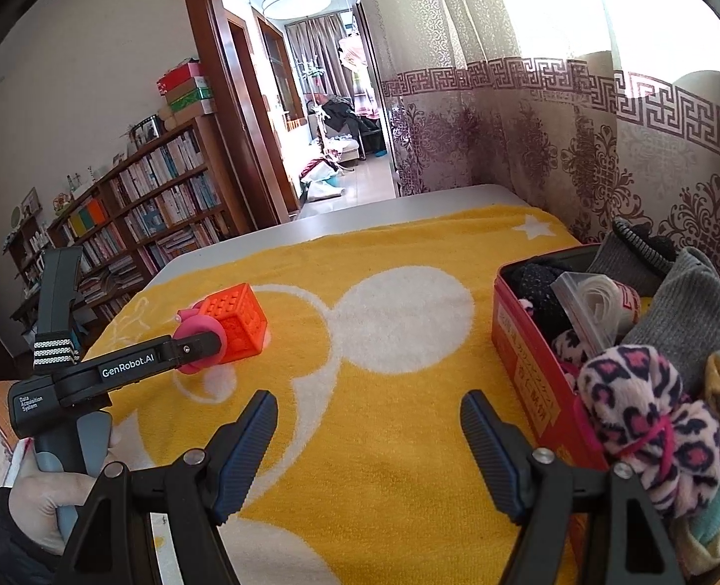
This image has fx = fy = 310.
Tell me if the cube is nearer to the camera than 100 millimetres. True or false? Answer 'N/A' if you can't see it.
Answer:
false
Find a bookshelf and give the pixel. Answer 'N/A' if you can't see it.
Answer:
(141,213)
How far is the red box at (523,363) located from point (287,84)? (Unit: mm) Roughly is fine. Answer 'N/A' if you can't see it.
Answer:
The red box at (523,363) and point (287,84) are 4592 millimetres apart.
